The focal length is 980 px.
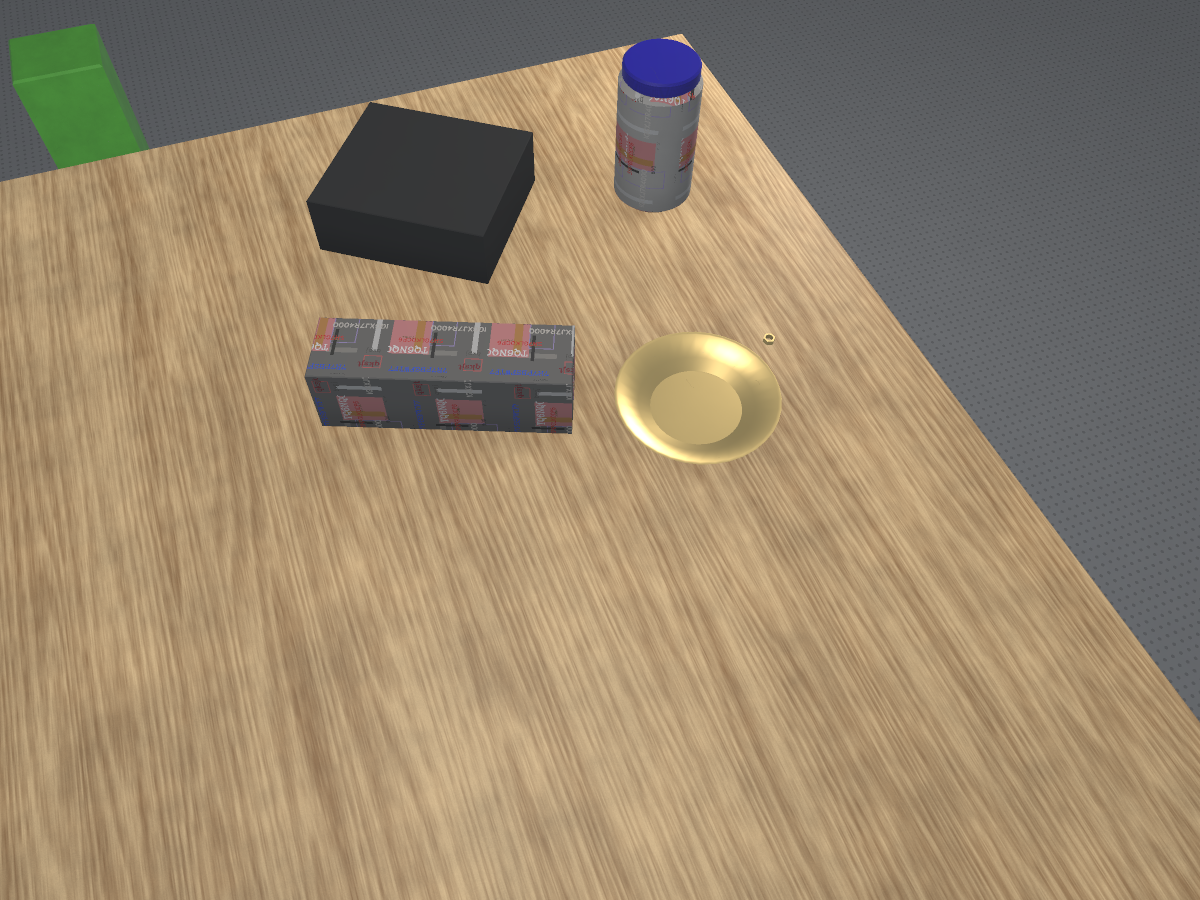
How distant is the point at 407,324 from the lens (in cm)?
81.1

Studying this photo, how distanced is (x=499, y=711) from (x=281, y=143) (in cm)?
67.4

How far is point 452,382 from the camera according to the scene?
780mm

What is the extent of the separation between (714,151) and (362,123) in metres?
0.367

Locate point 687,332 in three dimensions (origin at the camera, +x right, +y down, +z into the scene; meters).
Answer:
(0.078, -0.105, 0.875)

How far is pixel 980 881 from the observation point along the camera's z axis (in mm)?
638

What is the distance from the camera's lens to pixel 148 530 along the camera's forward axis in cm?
77.3

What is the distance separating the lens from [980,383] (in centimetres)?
188.7

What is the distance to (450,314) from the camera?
909 millimetres

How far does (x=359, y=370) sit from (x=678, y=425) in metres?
0.268

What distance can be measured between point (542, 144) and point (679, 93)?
217mm

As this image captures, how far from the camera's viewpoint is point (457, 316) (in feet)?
2.978

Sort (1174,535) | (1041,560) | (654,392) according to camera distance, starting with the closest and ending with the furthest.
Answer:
(1041,560) < (654,392) < (1174,535)

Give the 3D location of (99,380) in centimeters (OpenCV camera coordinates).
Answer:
(-43.8, -6.1, 85.7)

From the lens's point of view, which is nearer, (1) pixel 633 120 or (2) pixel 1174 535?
(1) pixel 633 120

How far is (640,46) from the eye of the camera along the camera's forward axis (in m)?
0.900

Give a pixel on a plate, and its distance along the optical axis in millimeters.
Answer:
(698, 398), 854 millimeters

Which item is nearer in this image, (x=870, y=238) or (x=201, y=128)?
(x=870, y=238)
